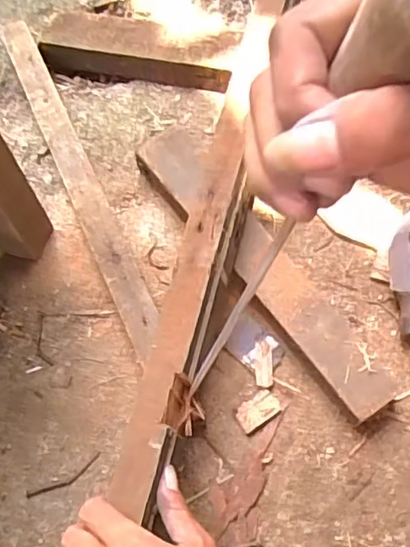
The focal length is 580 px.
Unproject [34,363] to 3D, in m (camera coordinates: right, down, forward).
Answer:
(-0.161, 0.085, 0.536)

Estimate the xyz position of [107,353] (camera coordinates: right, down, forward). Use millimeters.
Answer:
(-92, 75, 538)

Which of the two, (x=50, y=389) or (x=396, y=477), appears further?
(x=50, y=389)

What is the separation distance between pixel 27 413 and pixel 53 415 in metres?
0.03

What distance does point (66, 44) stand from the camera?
67.7cm

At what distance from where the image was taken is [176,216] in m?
0.60

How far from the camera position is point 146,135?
2.117 feet

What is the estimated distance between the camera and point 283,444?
0.49 meters

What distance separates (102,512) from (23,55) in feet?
1.76

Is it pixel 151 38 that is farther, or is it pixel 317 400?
pixel 151 38

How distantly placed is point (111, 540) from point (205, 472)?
0.14m

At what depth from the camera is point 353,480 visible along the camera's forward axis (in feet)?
1.56

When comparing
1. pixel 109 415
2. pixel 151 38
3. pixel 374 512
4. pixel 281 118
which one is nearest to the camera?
pixel 281 118

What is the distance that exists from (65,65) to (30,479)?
474mm

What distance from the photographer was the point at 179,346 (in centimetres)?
43.9

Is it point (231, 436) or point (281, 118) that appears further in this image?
point (231, 436)

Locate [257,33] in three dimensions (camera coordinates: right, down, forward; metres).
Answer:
(0.052, -0.240, 0.599)

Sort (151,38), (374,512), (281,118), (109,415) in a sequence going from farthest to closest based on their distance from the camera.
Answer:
(151,38) → (109,415) → (374,512) → (281,118)

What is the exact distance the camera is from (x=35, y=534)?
0.47 m

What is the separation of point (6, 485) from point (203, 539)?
0.21 meters

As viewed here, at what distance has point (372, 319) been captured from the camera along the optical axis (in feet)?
1.78

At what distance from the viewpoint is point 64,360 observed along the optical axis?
1.761 ft
